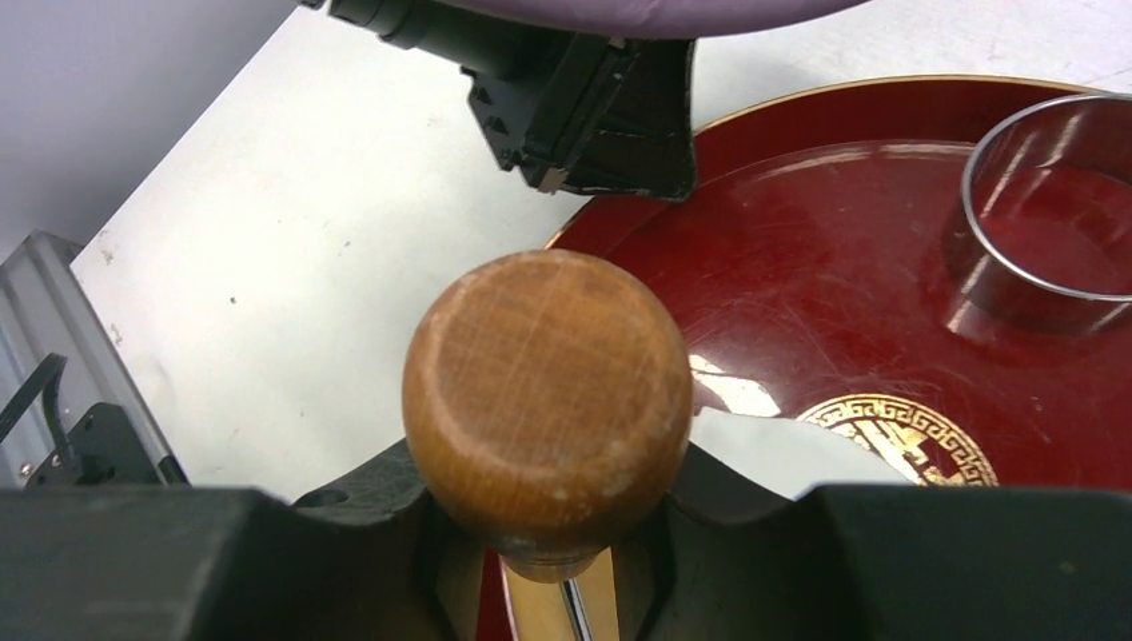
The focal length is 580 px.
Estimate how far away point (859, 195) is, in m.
0.23
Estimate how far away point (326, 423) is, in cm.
28.3
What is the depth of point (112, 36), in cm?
40.3
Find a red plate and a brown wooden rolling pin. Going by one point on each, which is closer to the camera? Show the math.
Red plate: at (796, 266), depth ≈ 23.1 cm
Brown wooden rolling pin: at (547, 387), depth ≈ 7.4 cm
Comparison: 7.4 < 23.1
Closer to the camera: brown wooden rolling pin
